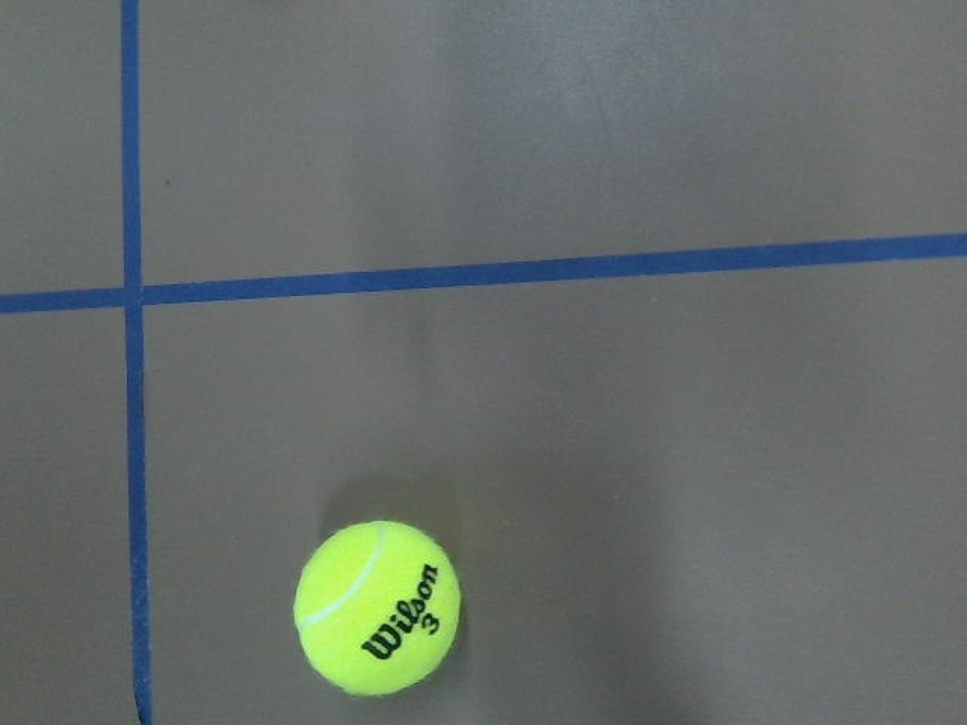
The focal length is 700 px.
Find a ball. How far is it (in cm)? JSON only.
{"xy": [378, 592], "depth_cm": 27.1}
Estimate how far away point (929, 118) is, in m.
0.301
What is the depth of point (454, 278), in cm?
33.2
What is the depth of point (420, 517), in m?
0.332
